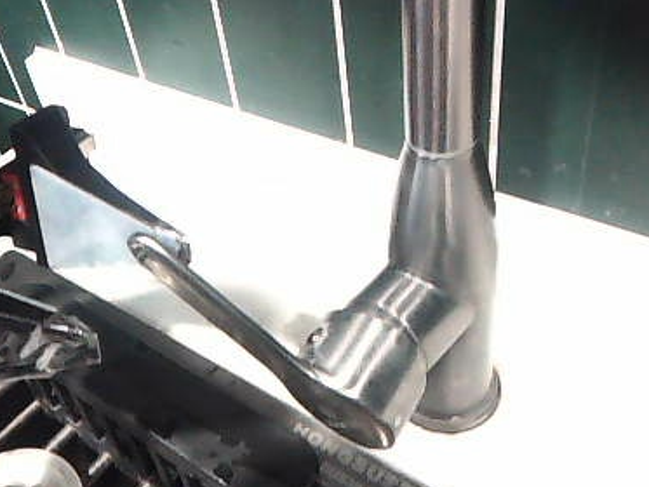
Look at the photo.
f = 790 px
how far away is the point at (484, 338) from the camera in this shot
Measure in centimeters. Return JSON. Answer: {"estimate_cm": 32.4}
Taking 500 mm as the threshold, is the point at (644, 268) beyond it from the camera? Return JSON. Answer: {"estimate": false}
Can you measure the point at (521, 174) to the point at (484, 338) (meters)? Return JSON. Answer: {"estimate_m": 0.082}
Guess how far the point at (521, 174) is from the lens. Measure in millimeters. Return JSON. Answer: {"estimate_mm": 362}
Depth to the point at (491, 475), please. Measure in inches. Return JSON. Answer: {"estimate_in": 13.2}
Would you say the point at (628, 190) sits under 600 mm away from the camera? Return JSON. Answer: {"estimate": true}
